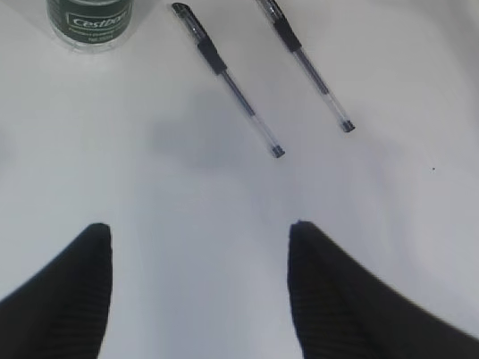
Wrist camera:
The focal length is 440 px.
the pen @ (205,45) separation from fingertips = 25.8 cm
